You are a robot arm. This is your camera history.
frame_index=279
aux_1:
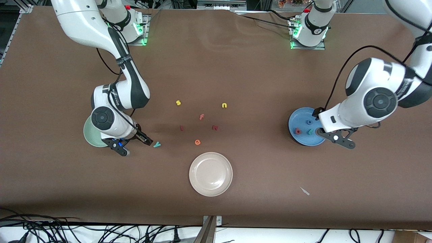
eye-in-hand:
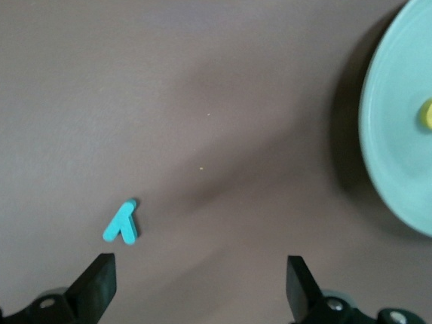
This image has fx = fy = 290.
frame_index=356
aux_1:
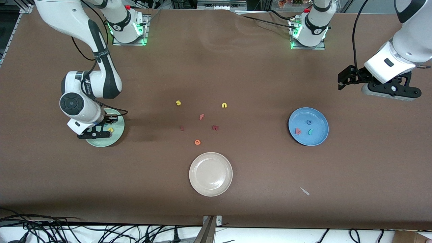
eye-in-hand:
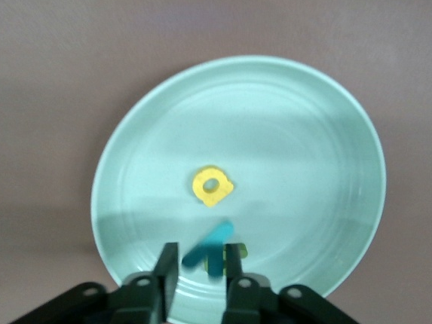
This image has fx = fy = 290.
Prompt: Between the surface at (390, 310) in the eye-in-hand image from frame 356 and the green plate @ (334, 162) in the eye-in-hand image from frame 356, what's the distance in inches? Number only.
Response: 7.0

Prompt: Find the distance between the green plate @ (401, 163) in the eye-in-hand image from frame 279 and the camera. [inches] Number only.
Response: 8.5

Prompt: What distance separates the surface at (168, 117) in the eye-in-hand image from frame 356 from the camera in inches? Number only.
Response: 7.1

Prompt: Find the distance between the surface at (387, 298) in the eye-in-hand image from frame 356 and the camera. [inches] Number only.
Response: 10.6

